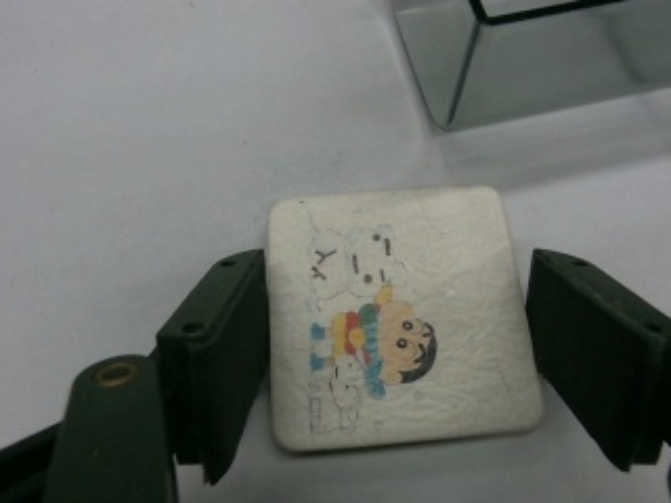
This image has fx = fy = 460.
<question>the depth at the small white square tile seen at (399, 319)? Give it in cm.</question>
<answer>8.8</answer>
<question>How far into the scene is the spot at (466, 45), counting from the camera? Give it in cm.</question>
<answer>8.5</answer>
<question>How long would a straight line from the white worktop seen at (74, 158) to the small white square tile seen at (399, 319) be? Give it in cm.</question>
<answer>9.8</answer>
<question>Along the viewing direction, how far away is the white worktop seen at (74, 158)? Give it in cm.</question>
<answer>12.5</answer>
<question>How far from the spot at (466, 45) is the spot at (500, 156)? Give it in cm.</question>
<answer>4.3</answer>
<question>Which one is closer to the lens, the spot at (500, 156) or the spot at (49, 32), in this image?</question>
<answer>spot at (500, 156)</answer>
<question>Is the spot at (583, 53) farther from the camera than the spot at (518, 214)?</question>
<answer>nope</answer>
